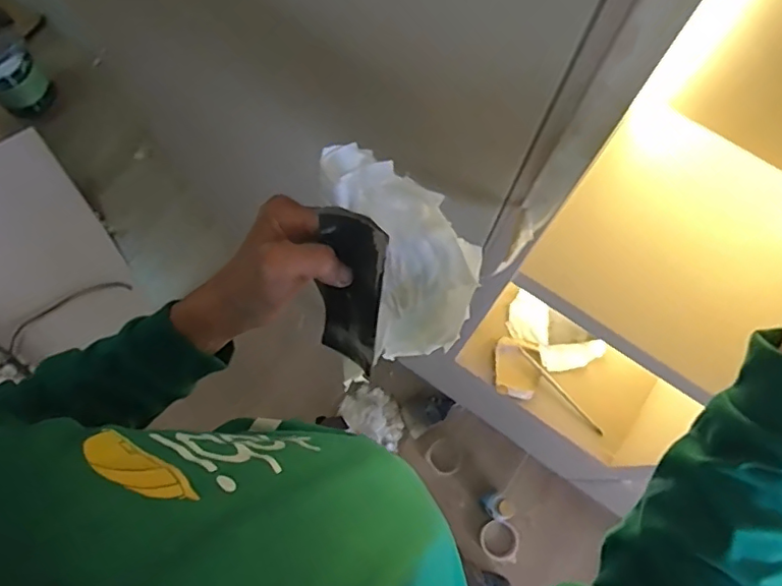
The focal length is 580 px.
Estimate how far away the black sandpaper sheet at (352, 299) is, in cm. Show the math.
Opposite edges: (367, 217), (364, 376)
Actual size: about 11.0 cm
Size in the image = sqrt((367 - 364)^2 + (376 - 217)^2) = 159 px
Distance from the camera = focal length * actual size / size in the image = 580 * 11.0 / 159 = 40.1 cm
